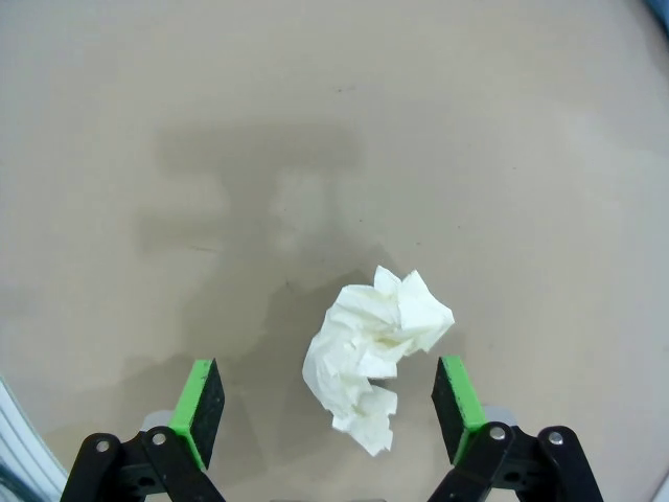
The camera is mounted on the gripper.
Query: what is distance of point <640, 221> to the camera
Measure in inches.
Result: 7.1 inches or so.
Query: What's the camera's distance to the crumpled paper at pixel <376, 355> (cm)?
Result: I'd say 12.0 centimetres.
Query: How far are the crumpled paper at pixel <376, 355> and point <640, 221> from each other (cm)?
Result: Roughly 19.3 centimetres.
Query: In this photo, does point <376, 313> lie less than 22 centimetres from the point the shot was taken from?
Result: yes
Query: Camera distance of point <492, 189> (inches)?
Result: That's 6.2 inches.
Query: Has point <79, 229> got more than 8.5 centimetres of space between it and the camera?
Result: yes
